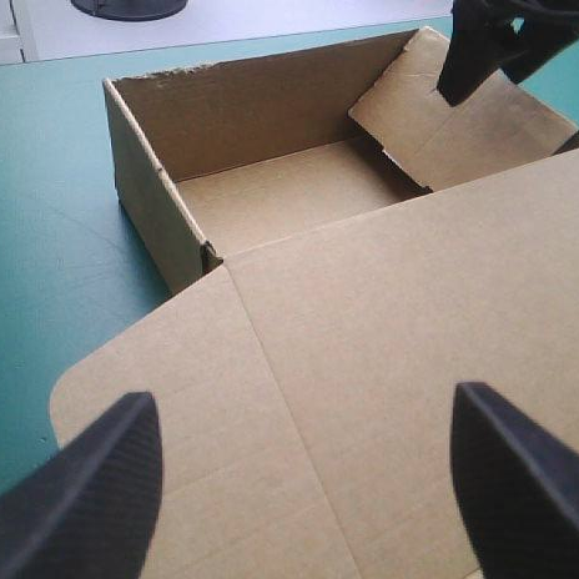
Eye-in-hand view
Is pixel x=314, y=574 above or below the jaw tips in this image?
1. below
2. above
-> 1
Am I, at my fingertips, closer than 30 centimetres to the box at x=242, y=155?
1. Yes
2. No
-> 2
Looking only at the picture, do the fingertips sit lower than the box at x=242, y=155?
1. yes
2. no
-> 1
